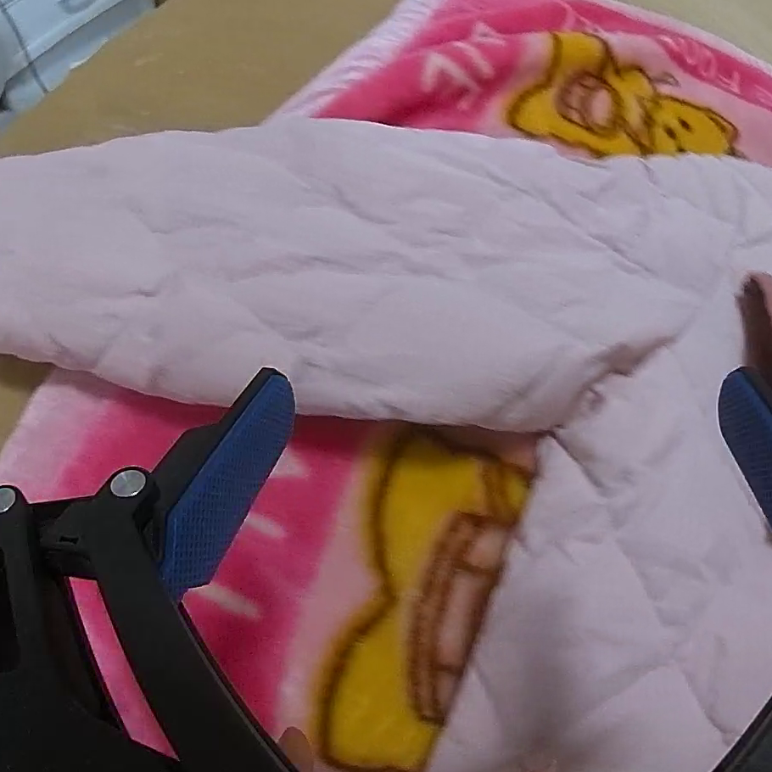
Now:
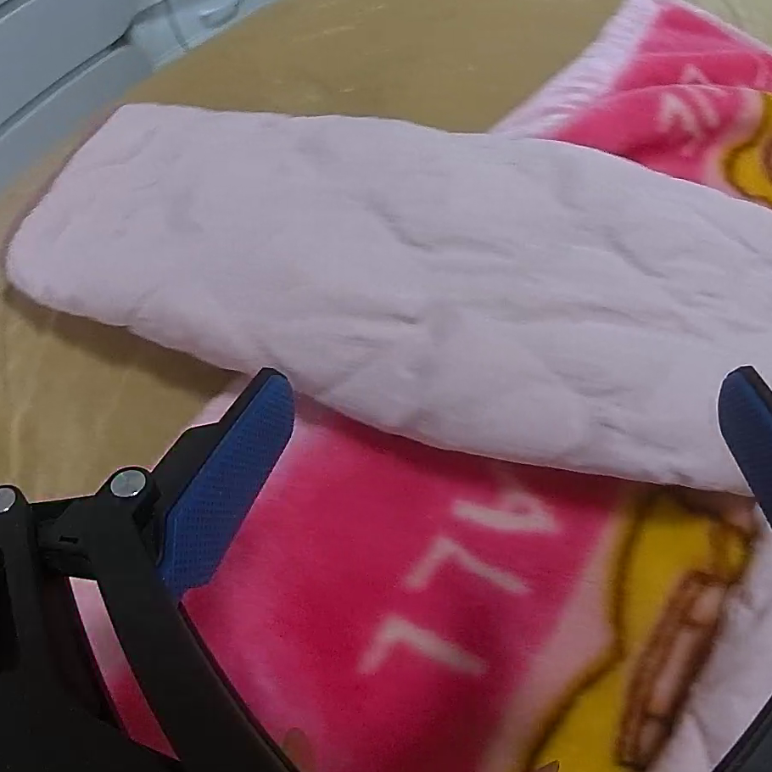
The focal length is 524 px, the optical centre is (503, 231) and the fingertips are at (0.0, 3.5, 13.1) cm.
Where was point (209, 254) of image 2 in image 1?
[17, 270]
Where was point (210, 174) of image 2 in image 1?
[25, 207]
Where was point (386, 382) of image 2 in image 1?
[133, 348]
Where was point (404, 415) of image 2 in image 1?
[147, 374]
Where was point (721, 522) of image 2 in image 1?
[496, 461]
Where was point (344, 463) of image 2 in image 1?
[122, 427]
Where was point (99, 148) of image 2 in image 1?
out of view
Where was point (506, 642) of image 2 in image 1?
[274, 585]
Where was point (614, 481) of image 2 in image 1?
[340, 421]
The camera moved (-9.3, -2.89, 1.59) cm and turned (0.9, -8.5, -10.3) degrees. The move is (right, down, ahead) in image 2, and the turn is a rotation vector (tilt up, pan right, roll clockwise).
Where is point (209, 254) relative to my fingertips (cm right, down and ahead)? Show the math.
Match in image 1: (17, 270)
Lens distortion: too large to triangulate
Estimated depth ≈ 19.9 cm
Right of the camera ≈ -12.6 cm
Down from the camera ≈ 1.0 cm
From the fingertips = (right, down, depth) - fingertips = (-12.6, 1.0, 19.9) - (0.0, 3.5, 13.1) = (-12.6, -2.5, 6.8) cm
Would the fingertips close on that exact spot? no
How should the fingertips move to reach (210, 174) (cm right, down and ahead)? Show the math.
Match in image 1: (25, 207)
Lens distortion: too large to triangulate
Estimated depth ≈ 23.4 cm
Right of the camera ≈ -14.8 cm
Down from the camera ≈ -2.9 cm
From the fingertips = (right, down, depth) - fingertips = (-14.8, -2.9, 23.4) - (0.0, 3.5, 13.1) = (-14.8, -6.4, 10.3) cm
Would the fingertips close on that exact spot? no
